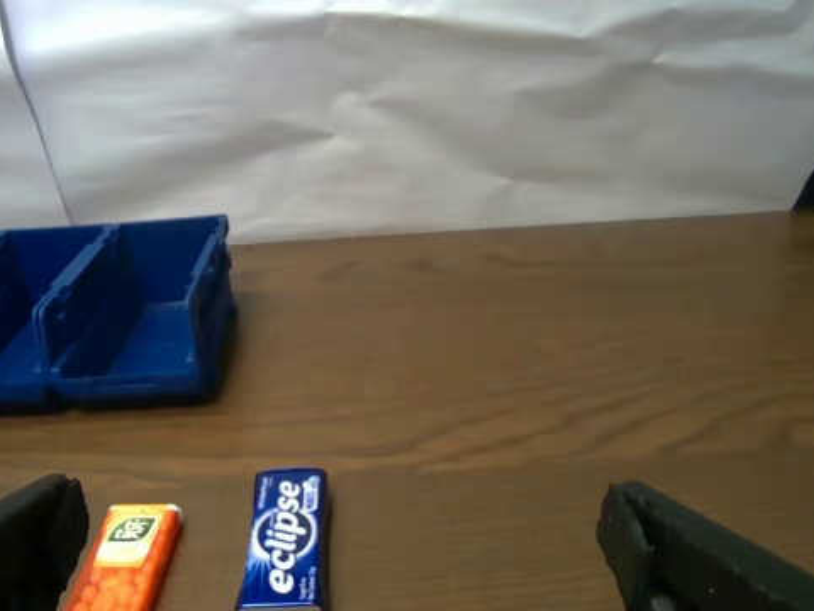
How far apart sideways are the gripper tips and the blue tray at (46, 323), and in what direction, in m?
0.193 m left
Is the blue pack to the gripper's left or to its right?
left
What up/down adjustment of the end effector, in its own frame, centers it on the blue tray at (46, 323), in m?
0.097 m down
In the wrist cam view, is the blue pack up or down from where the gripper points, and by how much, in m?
0.142 m down
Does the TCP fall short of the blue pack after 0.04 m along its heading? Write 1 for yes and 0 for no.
1
